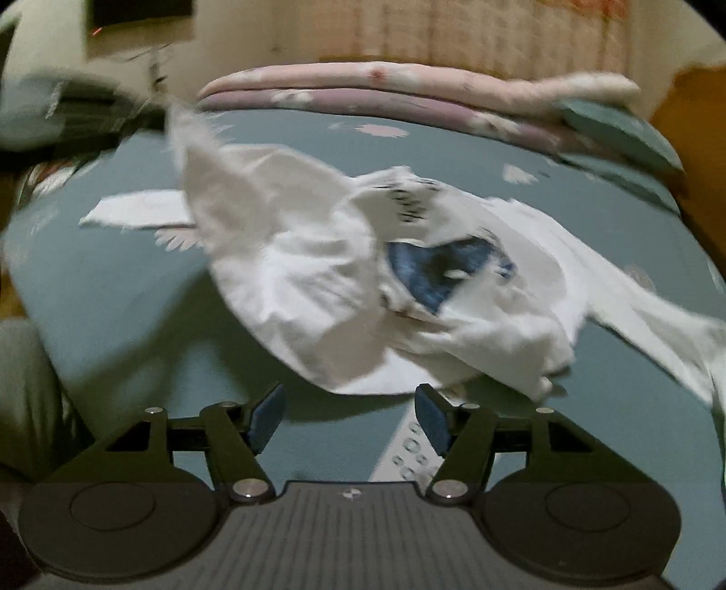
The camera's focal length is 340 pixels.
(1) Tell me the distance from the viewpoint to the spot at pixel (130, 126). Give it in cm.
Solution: 15.5
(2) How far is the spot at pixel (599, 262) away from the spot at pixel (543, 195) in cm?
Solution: 22.1
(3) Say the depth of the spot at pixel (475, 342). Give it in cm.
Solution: 20.7
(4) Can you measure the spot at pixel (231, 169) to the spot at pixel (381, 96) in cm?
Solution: 102.6
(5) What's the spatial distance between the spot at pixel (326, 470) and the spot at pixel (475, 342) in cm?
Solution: 12.0
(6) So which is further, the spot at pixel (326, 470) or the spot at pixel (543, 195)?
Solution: spot at pixel (543, 195)
